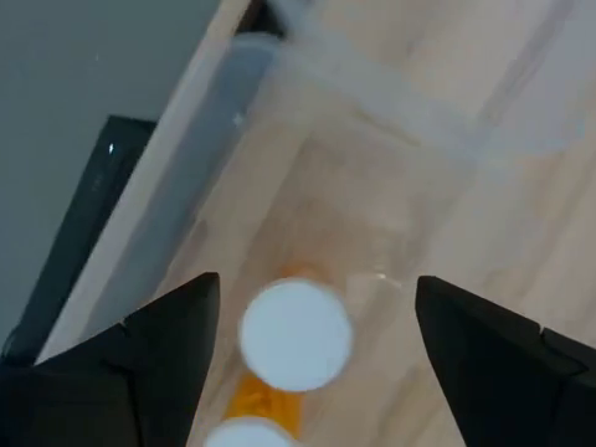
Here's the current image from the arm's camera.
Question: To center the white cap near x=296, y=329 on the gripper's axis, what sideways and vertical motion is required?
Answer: 0.8 cm left / 3.3 cm down

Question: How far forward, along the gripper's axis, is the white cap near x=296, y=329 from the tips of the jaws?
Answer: 3.2 cm

